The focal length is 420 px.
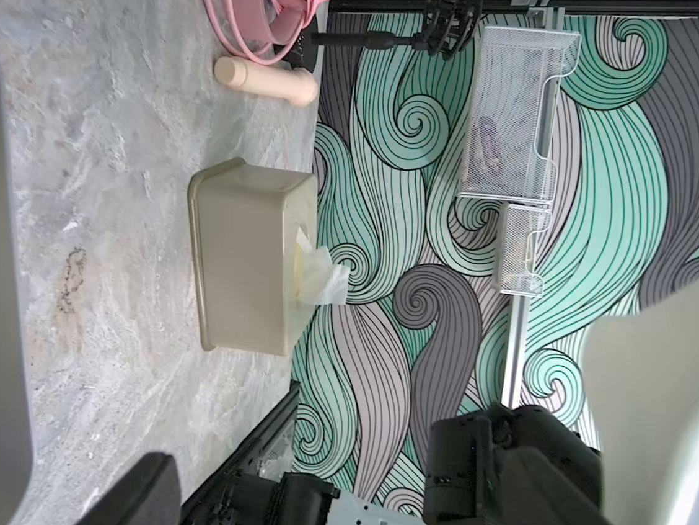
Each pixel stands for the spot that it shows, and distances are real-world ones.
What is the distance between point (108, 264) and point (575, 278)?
761 millimetres

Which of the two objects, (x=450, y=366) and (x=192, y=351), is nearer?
(x=192, y=351)

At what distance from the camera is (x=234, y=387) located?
22.17 inches

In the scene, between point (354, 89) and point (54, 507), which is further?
point (354, 89)

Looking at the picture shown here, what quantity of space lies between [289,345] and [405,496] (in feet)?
1.867

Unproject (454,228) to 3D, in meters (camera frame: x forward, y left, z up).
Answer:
(0.805, -0.200, 0.063)

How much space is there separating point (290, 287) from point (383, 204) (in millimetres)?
427

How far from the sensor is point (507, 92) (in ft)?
2.299

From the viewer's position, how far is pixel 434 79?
79.0 centimetres

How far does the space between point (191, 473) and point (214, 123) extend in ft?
1.197

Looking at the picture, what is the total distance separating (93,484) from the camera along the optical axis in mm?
330

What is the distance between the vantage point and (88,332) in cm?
30.3

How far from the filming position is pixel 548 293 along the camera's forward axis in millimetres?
792

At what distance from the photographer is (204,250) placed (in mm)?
426

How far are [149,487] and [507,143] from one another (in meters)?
0.726

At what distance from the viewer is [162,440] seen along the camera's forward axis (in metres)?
0.415

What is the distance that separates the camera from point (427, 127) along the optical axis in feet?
2.623

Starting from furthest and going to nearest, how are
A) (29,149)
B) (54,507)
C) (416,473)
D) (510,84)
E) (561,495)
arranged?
(416,473)
(510,84)
(54,507)
(29,149)
(561,495)

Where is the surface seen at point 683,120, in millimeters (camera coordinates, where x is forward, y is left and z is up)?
(728, -581, 234)

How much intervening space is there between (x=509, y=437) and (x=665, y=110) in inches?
28.24

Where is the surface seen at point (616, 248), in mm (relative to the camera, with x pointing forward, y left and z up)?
(765, -482, 25)

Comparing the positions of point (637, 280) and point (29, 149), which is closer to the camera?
point (29, 149)

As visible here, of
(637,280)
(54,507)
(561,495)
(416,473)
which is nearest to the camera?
(561,495)
